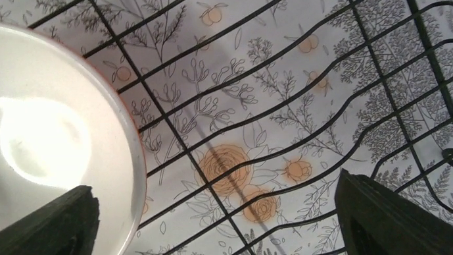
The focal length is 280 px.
Operator: What horizontal-and-vertical displacement aligns the gripper with the dish rack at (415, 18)?
Robot: 0.143m right and 0.038m up to line up with the dish rack.
Operator: Does aligning the hand with the white bowl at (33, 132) involve moving right?
Robot: no
Operator: What's the approach distance from the fingertips to the dish rack?
Robot: 0.141m more.
Operator: Quick check: fingertips to the white bowl, along the approach axis, how far?
Robot: 0.069m.
